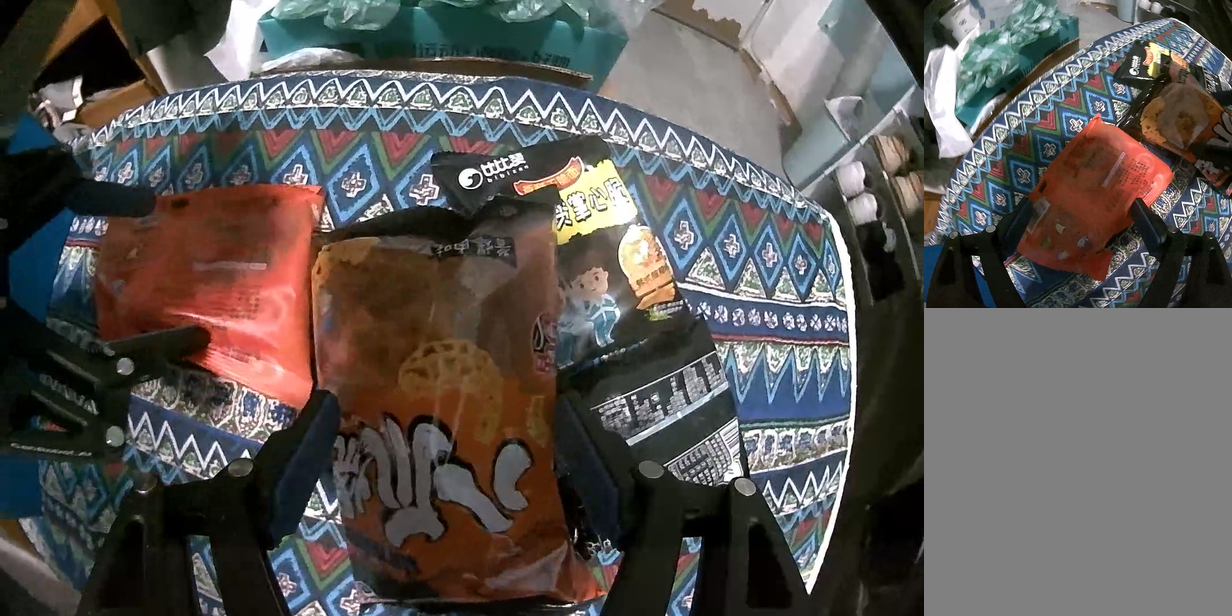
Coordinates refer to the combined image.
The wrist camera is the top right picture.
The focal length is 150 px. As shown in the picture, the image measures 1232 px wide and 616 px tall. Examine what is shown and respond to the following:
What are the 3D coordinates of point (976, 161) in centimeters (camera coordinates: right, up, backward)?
(-11.0, -0.7, -12.9)

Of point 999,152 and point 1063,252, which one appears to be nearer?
point 1063,252

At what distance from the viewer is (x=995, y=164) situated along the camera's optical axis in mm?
131

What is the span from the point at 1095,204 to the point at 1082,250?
0.038m

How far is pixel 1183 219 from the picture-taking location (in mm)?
115

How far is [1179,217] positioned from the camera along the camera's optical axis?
11.6cm

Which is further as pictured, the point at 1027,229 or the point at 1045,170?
the point at 1045,170

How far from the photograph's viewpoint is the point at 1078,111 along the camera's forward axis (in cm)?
14.6

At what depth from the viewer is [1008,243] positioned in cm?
6.4

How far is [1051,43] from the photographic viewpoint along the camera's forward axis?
9.03 inches

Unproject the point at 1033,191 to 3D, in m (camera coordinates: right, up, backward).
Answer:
(-0.038, -0.032, -0.117)

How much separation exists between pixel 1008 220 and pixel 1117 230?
0.078 metres

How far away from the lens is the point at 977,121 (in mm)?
214

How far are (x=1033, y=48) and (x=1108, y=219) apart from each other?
283mm

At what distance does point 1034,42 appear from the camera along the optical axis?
0.190m

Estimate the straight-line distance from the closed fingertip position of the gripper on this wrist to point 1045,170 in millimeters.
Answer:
42

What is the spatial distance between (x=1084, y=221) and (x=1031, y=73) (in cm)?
28.1

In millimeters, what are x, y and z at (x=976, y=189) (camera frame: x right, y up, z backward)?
(-109, -36, -125)

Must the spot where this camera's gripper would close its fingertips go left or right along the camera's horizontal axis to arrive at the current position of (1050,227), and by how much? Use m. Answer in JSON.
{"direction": "left", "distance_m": 0.024}

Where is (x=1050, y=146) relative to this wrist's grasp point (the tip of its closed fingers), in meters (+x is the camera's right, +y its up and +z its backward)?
(-0.029, 0.047, -0.011)

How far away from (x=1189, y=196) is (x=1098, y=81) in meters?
0.165

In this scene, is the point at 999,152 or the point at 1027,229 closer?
the point at 1027,229

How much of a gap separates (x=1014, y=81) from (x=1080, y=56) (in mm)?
152

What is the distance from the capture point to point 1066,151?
128 millimetres

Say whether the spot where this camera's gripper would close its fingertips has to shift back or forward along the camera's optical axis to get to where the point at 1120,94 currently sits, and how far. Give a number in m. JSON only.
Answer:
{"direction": "forward", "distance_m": 0.023}
